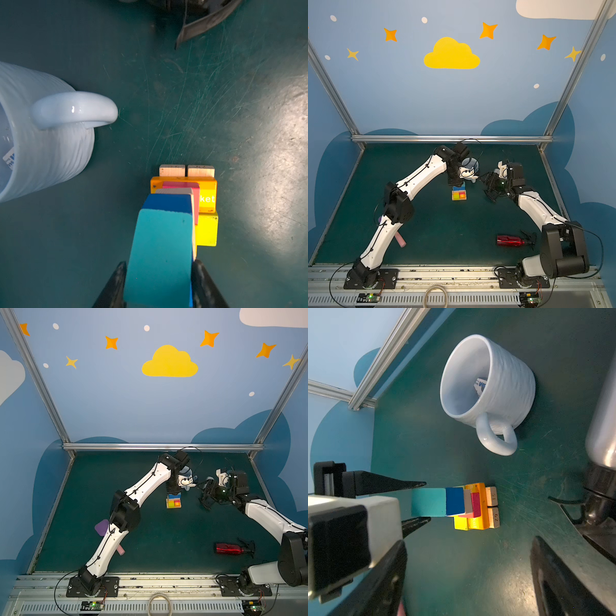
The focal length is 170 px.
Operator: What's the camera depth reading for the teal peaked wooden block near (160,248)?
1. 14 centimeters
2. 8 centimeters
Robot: 2
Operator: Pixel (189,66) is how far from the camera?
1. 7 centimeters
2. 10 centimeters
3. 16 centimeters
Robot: 3
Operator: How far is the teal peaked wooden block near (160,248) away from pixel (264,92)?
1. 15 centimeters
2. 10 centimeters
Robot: 1
